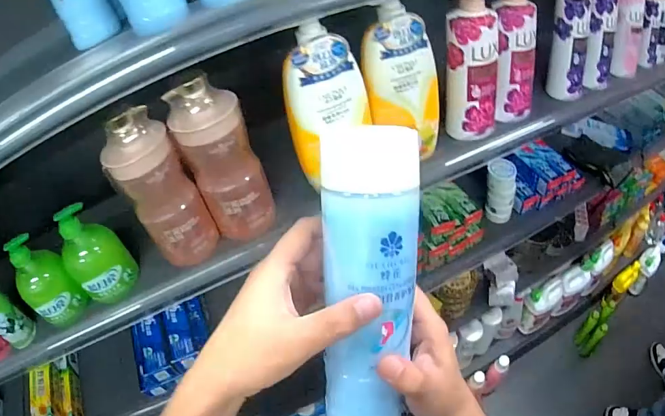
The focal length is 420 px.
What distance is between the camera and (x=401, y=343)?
0.840 feet

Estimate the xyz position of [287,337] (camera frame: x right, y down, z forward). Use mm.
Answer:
(-25, 74, 230)

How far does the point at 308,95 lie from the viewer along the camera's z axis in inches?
18.19

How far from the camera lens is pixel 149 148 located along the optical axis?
1.336 feet

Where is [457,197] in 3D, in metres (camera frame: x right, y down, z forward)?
(0.256, -0.027, 0.831)

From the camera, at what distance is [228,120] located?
446 mm

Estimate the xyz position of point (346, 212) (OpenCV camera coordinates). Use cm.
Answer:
(0.8, 0.2, 23.8)

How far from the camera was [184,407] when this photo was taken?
0.240m

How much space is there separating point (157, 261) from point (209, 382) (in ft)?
1.314

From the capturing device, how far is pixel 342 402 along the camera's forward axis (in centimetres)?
26.8

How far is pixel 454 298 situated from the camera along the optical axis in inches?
38.49

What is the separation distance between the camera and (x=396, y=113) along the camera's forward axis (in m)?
0.533

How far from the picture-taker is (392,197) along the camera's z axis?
0.237 metres
